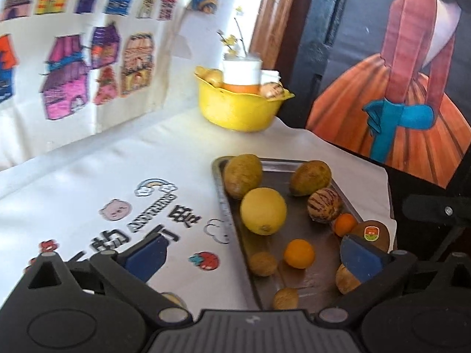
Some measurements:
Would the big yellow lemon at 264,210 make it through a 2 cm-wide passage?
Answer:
no
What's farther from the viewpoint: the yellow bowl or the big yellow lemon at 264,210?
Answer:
the yellow bowl
